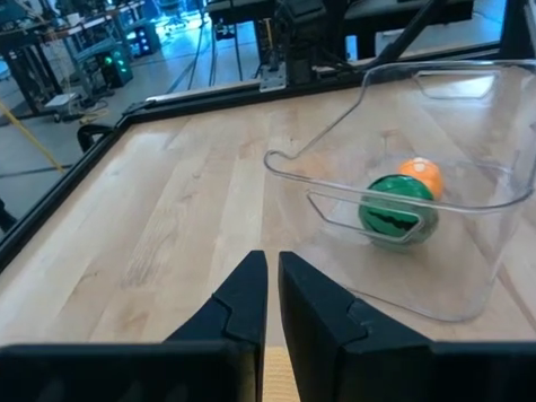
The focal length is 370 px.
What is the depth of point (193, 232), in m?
0.41
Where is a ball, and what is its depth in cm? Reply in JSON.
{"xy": [420, 168], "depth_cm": 36.3}
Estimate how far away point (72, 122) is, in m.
3.65
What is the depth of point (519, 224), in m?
0.32
